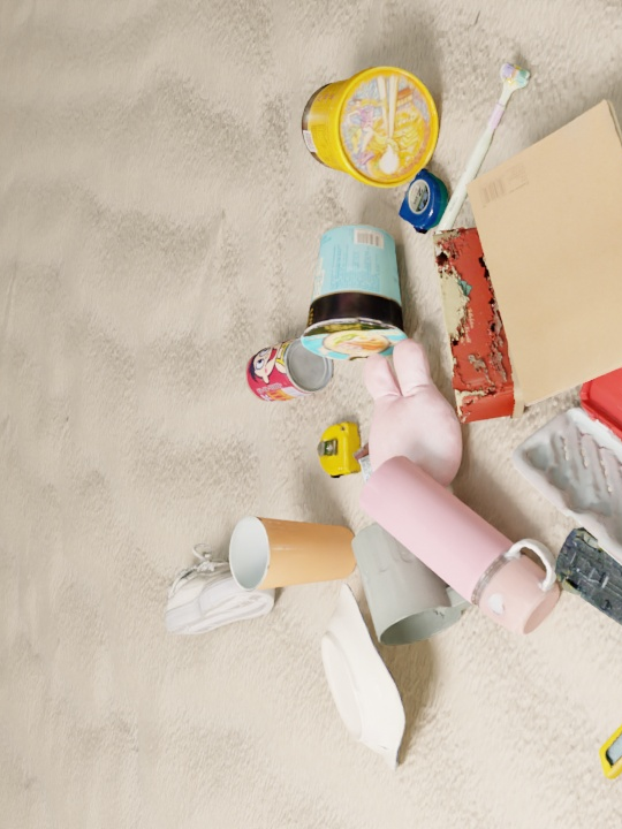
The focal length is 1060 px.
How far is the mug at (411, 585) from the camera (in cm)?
101.9
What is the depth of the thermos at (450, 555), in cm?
94.6
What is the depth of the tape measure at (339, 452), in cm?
116.8
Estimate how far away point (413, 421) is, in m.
1.027
